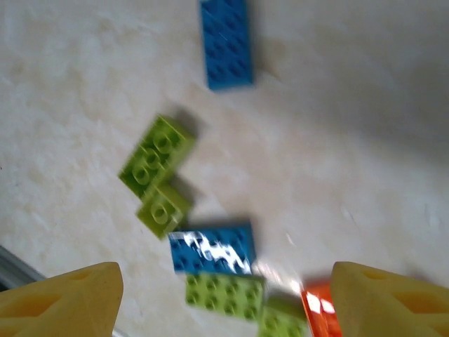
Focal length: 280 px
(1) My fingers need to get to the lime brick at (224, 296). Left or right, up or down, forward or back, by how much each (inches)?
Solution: 0.0 left, 4.3 down and 3.2 forward
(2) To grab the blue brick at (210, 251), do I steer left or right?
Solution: left
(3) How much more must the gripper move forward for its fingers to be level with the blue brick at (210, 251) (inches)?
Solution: 3.6
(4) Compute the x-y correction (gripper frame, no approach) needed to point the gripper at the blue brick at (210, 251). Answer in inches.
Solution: 0.4 left and 2.8 down
